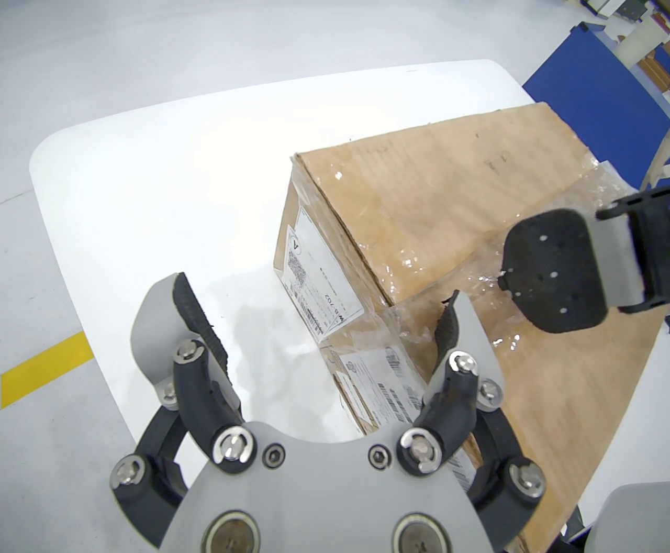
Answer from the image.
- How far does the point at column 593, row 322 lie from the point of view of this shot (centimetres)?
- 10 centimetres
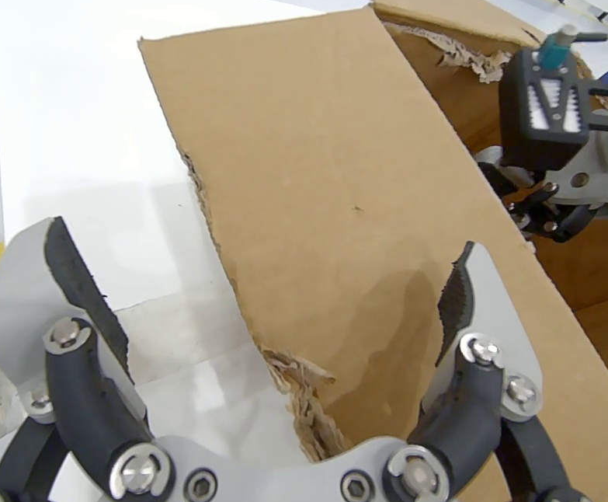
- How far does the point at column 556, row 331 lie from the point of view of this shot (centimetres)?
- 14 centimetres
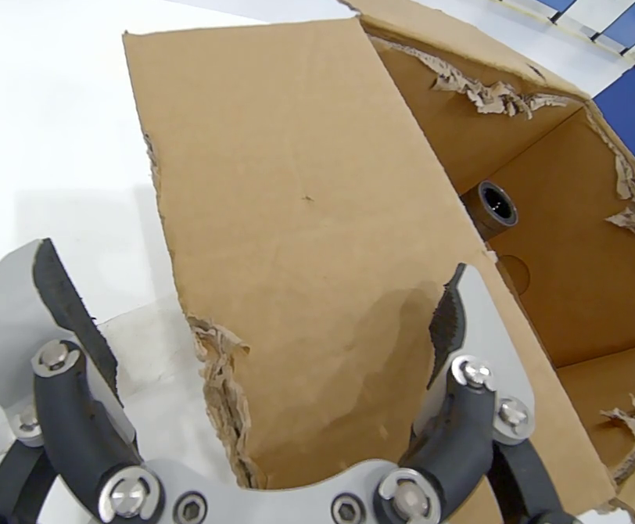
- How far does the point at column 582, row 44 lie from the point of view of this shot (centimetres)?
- 483 centimetres
